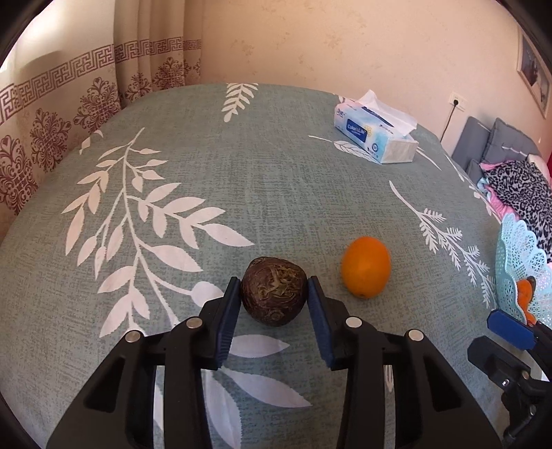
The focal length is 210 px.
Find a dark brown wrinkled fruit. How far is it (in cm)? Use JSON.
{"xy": [275, 290], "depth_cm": 10.6}
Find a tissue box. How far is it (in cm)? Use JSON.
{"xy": [363, 125], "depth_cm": 26.6}
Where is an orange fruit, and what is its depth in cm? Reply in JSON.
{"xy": [366, 261], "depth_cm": 12.8}
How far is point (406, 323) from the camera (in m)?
0.128
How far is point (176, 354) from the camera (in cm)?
5.9
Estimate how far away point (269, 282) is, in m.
0.108
